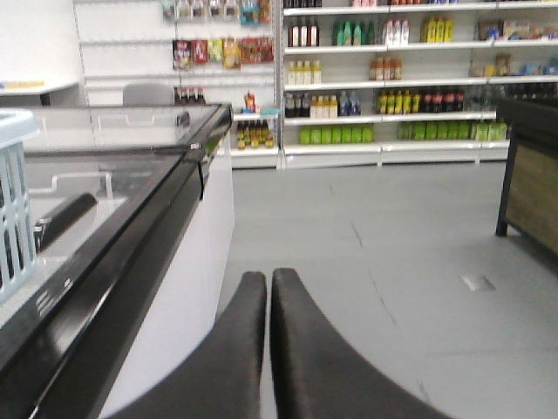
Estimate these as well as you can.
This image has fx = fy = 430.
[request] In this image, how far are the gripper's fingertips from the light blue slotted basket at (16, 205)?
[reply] 13.3 inches
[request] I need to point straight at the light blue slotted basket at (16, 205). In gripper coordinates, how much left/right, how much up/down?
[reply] left: 8.5 inches, down: 3.1 inches
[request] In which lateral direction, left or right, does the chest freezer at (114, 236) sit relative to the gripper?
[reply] left
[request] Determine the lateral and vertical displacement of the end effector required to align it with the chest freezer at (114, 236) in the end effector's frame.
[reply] left: 7.0 inches, down: 6.6 inches
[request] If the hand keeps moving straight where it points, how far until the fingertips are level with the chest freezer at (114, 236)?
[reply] 14.1 inches
